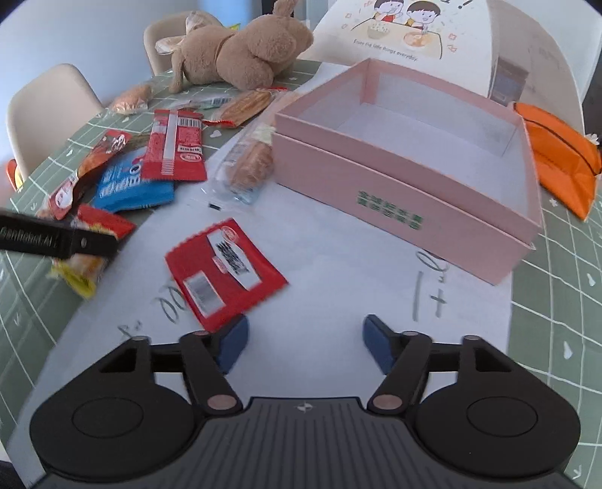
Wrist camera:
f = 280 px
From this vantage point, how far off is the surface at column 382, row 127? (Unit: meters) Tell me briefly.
About 0.299 m from the camera.

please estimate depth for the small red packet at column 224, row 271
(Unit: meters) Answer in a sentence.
It's 0.187 m away.

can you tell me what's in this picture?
a black two-fingered gripper with blue tips is over a table with a green checked cloth and a white sheet, where there are snack packets, an open pink box, a plush toy and an orange pouch.

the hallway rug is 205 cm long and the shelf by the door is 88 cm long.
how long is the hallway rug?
the hallway rug is 205 cm long.

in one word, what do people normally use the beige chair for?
sitting

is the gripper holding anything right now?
no, its fingers are open and there's nothing between them.

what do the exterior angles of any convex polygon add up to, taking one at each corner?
360 degrees

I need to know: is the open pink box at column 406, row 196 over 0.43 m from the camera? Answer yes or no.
No

